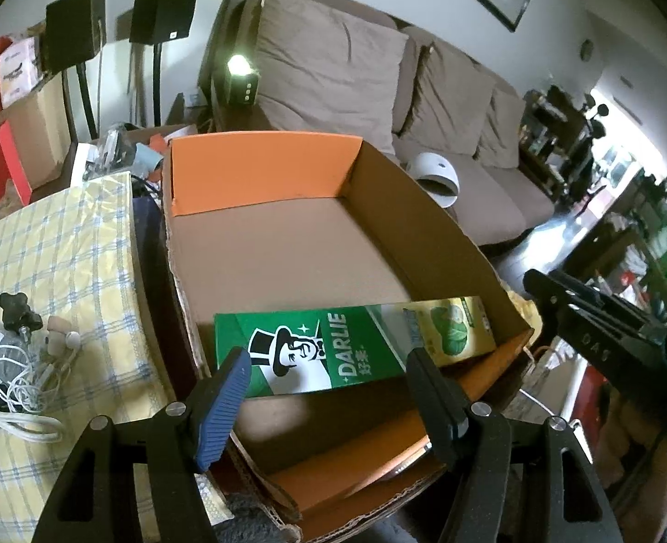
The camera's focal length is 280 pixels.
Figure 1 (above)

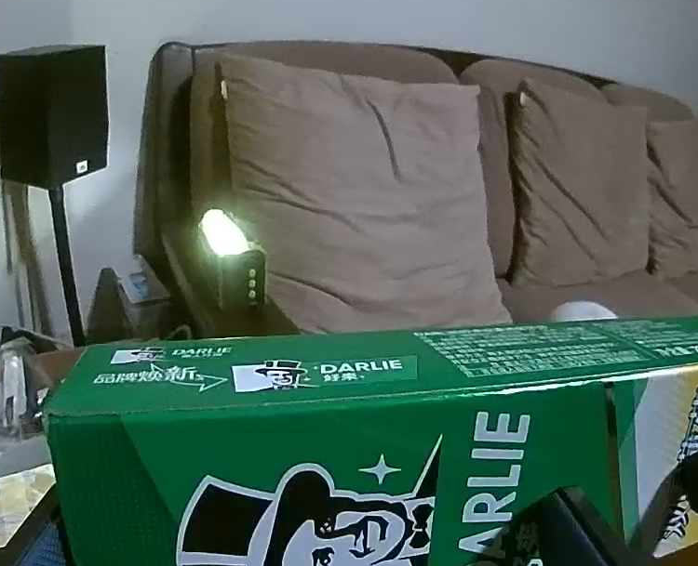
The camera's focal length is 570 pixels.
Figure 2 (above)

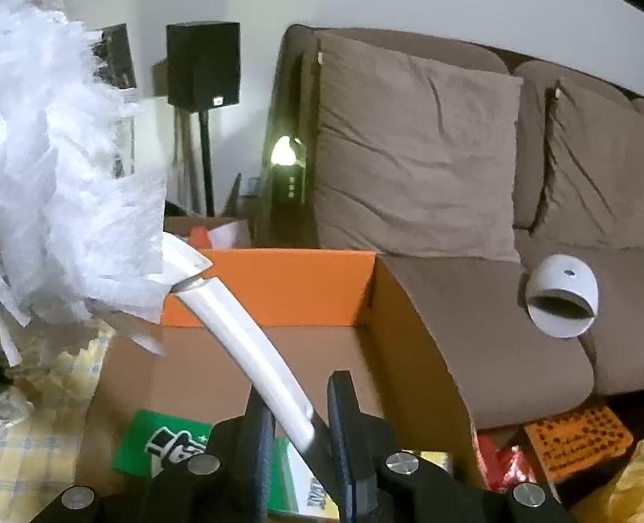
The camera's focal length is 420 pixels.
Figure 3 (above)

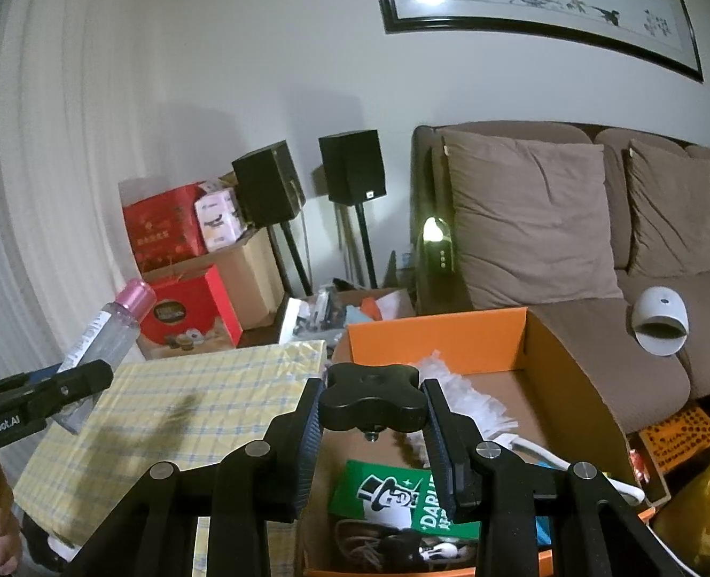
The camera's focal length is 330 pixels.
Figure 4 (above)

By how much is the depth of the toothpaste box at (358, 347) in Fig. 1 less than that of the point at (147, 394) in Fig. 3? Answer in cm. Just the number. 15.6
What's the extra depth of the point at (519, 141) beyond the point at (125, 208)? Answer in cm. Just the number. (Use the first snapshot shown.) 126.3
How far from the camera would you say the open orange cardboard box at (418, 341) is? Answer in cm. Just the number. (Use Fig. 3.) 34.7
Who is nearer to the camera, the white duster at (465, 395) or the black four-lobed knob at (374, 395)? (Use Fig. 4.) black four-lobed knob
